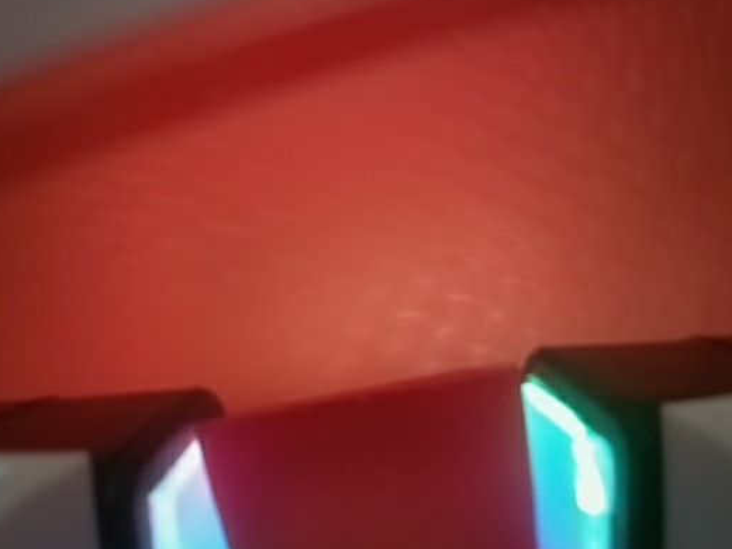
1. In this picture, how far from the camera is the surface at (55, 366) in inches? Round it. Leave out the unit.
4
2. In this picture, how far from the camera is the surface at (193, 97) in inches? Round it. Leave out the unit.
4
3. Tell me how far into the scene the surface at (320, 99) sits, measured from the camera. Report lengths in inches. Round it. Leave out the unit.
4
